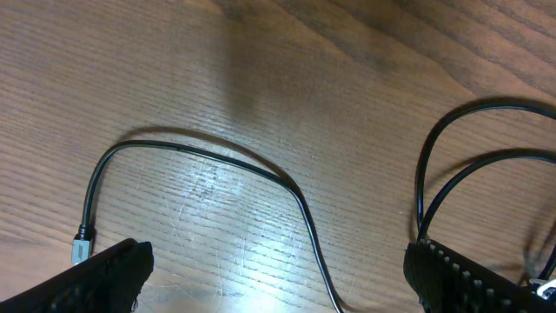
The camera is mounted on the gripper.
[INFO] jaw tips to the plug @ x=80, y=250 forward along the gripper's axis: 7 cm
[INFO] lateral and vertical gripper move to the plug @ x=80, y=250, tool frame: 14 cm left; 7 cm down
